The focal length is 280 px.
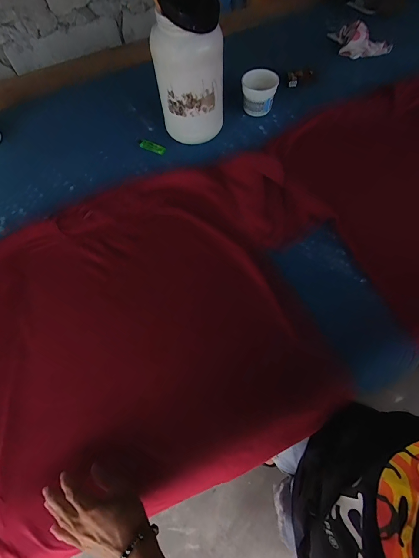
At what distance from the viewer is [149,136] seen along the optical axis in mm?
756

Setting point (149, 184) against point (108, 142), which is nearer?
point (149, 184)

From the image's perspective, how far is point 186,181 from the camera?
0.647m

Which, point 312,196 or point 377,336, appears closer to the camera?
point 377,336

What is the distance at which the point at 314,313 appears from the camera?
1.830ft

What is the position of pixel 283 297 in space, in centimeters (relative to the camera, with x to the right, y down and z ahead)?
(14.9, 3.6, 56.7)

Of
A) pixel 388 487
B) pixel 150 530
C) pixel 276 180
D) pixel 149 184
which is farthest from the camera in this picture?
pixel 149 184

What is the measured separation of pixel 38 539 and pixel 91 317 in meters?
0.343

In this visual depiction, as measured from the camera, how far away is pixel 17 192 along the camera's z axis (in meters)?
0.690

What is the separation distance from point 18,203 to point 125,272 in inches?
13.27

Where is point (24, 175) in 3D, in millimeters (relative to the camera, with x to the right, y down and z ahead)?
(-467, -264, 712)

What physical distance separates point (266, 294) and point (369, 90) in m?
0.742

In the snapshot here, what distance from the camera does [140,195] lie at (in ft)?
2.164

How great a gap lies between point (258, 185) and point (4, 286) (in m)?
0.561

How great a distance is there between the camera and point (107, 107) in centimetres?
80.8

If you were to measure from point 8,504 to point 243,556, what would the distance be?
3.379ft

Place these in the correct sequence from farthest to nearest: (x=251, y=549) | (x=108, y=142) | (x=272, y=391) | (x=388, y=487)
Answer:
(x=251, y=549), (x=108, y=142), (x=272, y=391), (x=388, y=487)

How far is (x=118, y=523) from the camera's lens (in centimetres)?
35.6

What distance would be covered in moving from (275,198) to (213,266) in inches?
7.64

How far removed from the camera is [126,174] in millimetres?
697

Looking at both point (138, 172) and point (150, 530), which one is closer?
point (150, 530)

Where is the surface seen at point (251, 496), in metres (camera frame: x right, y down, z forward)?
(0.168, 0.866, 1.117)

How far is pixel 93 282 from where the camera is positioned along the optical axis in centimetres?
59.2
